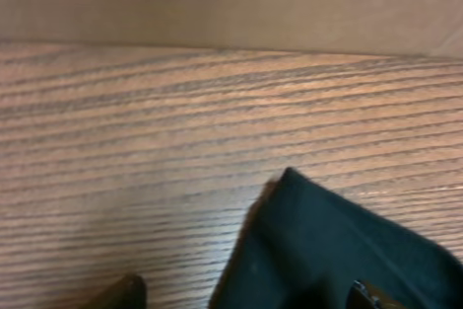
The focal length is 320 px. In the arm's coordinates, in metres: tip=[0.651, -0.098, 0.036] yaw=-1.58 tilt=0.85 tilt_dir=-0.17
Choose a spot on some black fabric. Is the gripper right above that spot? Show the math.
Black fabric: at (317, 243)
Going straight down, the gripper lands at: (231, 295)
Gap right in the picture ≈ 0.037 m
Gap up in the picture ≈ 0.021 m
Picture right, in the arm's axes = (cos(yaw), sin(yaw)) = (cos(-1.58), sin(-1.58)) = (-0.009, -1.000)
Picture up, in the arm's axes = (-sin(yaw), cos(yaw)) = (1.000, -0.009)
Move = gap right · picture right + gap up · picture up = 0.037 · (-0.009, -1.000) + 0.021 · (1.000, -0.009) = (0.021, -0.037) m
Goal = tip + move = (0.651, -0.098) + (0.021, -0.037) = (0.672, -0.135) m
Distance to move = √(0.021² + (-0.037)²) = 0.043 m
Lined up (within 0.02 m)? 0.043 ≥ 0.02, so no
